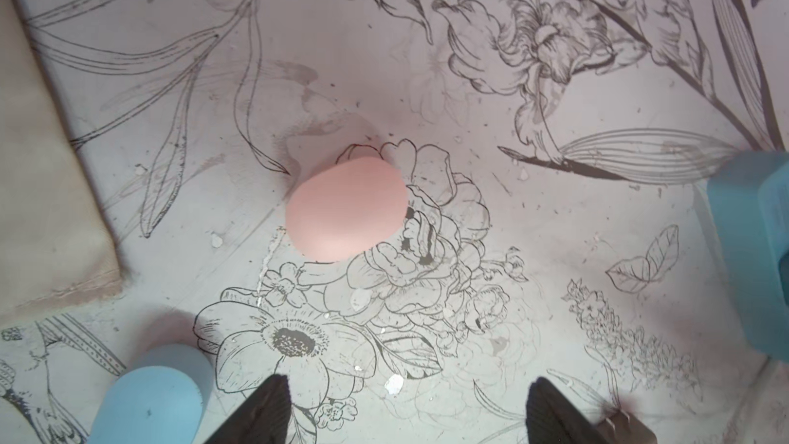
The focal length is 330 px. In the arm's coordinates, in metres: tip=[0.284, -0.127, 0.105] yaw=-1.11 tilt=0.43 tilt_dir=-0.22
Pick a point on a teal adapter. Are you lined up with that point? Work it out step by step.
Teal adapter: at (784, 273)
Going straight down, the gripper lands at: (364, 281)
Gap right in the picture ≈ 0.281 m
Gap up in the picture ≈ -0.009 m, after correcting for the viewing angle (in raw pixels, the point is above the landing spot)
Picture right, in the arm's axes = (cos(yaw), sin(yaw)) = (cos(-1.11), sin(-1.11)) = (0.445, -0.896)
Picture up, in the arm's axes = (-sin(yaw), cos(yaw)) = (0.896, 0.445)
Move = gap right * picture right + gap up * picture up = 0.281 * (0.445, -0.896) + (-0.009) * (0.896, 0.445) = (0.117, -0.256) m
Target = tip + move = (0.284, -0.127) + (0.117, -0.256) = (0.401, -0.383) m
Distance to move = sqrt(0.117^2 + (-0.256)^2) = 0.281 m
Lined up (within 0.02 m)? 0.281 >= 0.02, so no
